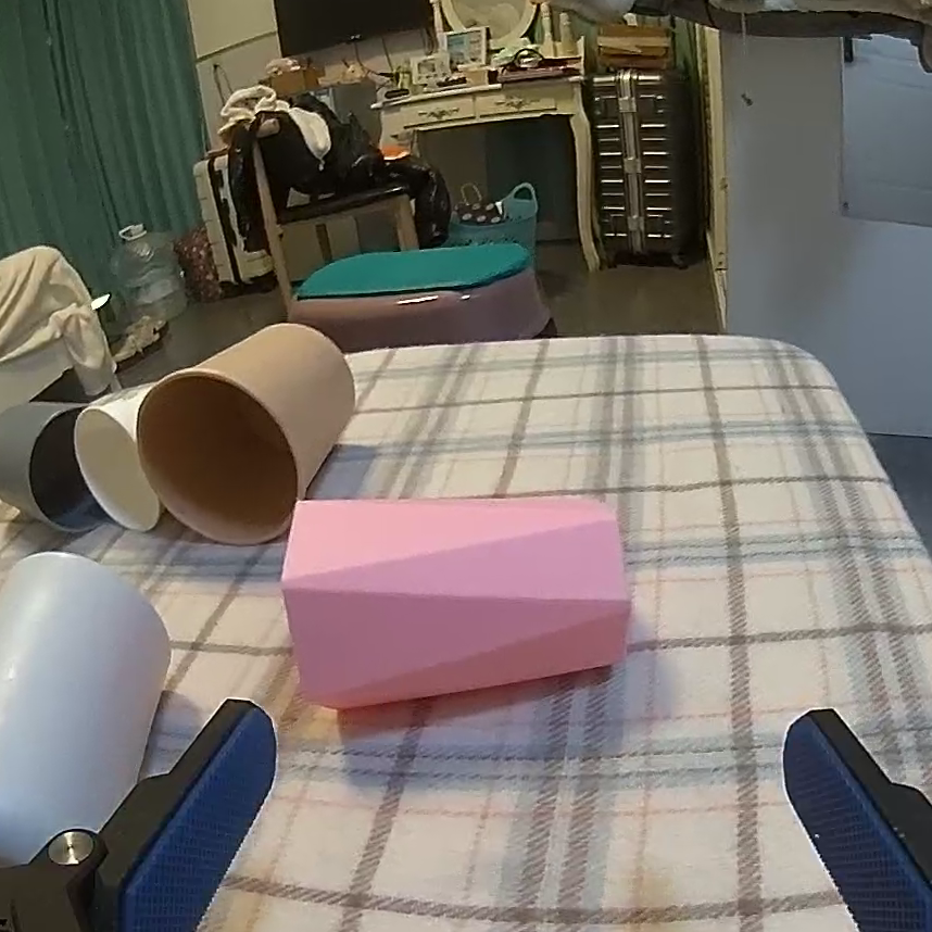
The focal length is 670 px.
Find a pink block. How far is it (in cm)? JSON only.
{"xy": [408, 600], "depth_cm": 17.7}
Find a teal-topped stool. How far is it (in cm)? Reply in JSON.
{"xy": [463, 291], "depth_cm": 72.7}
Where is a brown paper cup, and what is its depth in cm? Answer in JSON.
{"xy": [239, 433], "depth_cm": 34.3}
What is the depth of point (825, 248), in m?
1.03
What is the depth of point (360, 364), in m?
0.44
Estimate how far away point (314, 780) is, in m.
0.19
